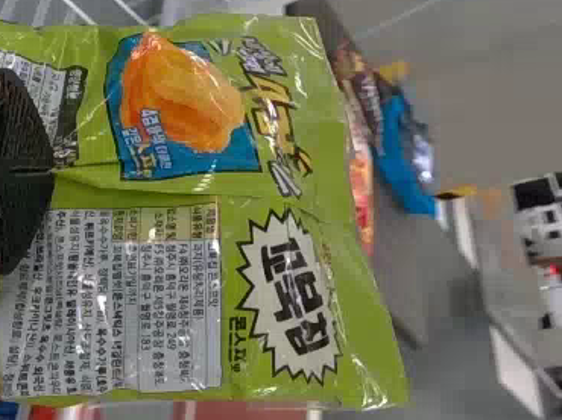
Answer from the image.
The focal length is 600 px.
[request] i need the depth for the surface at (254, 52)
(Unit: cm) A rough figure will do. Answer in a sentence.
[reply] Its depth is about 24 cm.
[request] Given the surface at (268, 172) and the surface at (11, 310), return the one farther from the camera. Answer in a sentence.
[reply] I'd go with the surface at (268, 172).
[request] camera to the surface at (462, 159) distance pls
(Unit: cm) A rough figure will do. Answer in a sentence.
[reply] I'd say 219 cm.
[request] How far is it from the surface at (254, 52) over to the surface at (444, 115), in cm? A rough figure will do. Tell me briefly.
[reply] Looks like 187 cm.
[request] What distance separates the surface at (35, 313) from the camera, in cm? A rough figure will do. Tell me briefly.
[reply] 17 cm, roughly.
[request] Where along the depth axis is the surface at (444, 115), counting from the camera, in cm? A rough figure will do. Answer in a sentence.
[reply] The camera is 201 cm from the surface at (444, 115).
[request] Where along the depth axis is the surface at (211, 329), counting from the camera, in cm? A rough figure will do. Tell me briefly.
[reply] 18 cm or so.
